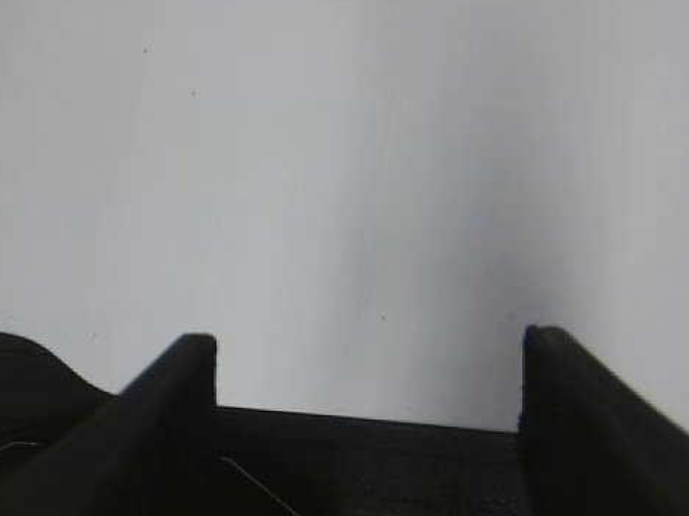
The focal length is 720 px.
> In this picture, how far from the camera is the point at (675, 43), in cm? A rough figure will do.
It's about 36 cm away.
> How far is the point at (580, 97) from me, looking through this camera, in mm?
It's roughly 353 mm from the lens.
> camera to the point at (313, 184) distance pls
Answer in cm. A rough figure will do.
Roughly 35 cm from the viewpoint.
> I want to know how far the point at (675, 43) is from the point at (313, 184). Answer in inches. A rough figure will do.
Approximately 8 in.
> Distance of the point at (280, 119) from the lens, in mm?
It's roughly 356 mm from the lens.
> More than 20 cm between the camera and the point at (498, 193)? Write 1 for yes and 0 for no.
1
